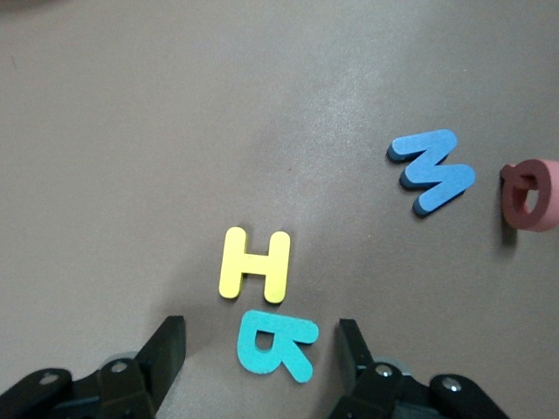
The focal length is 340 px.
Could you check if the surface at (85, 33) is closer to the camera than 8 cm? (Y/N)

N

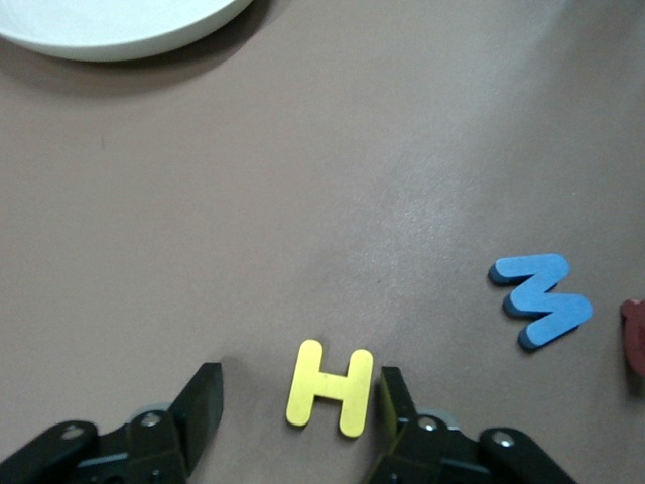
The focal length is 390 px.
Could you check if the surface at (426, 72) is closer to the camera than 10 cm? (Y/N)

N

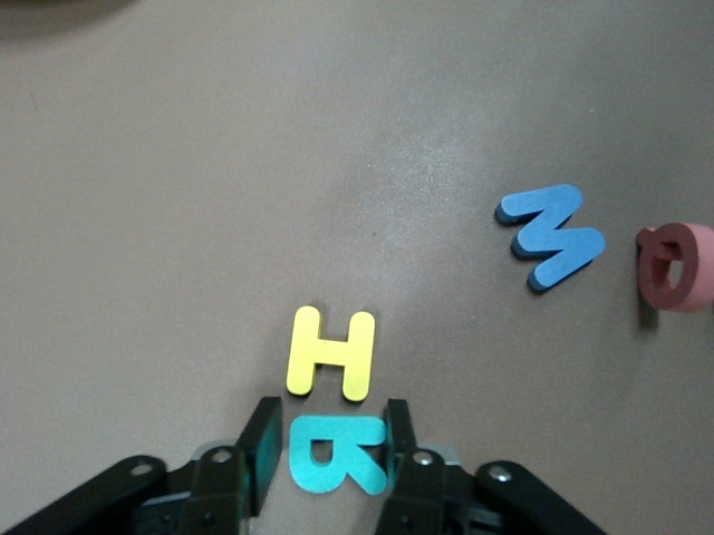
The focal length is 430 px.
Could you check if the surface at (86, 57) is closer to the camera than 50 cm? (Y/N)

Y

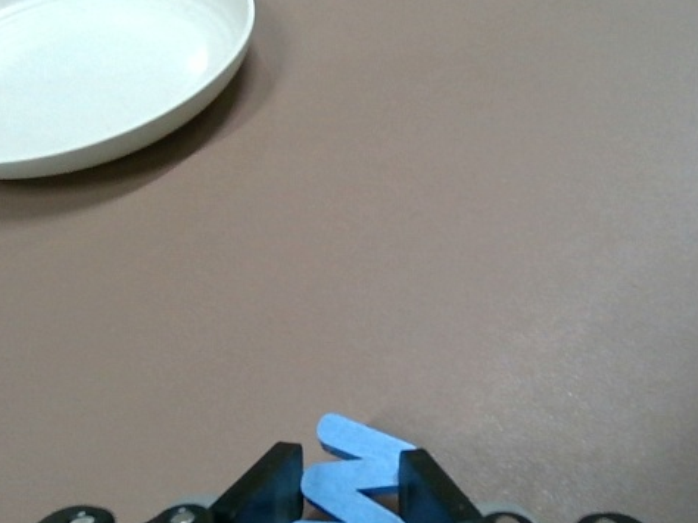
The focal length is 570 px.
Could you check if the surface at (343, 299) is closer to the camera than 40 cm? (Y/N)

Y

